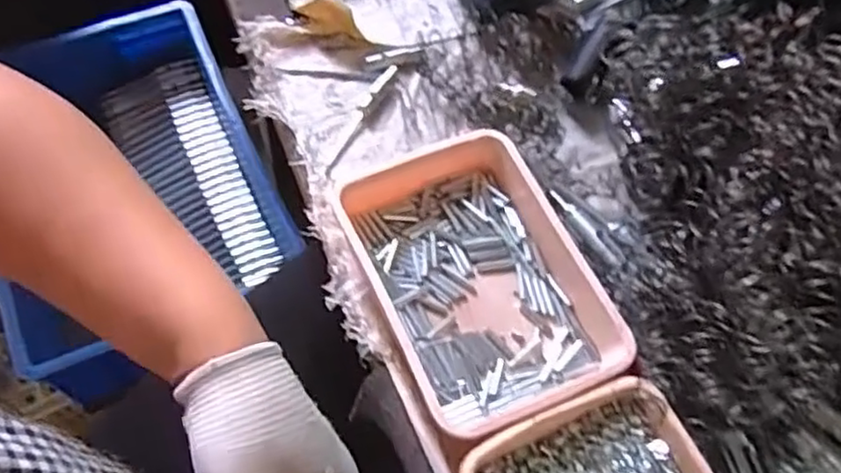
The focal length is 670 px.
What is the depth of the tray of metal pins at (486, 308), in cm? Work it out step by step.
Edge pixels: (420, 150), (544, 411)
True span ≈ 19.7 cm
Apparent span = √((544 − 420)² + (411 − 150)²) = 289 px
Depth = focal length × true span ÷ apparent span = 670 × 19.7 ÷ 289 = 45.7 cm
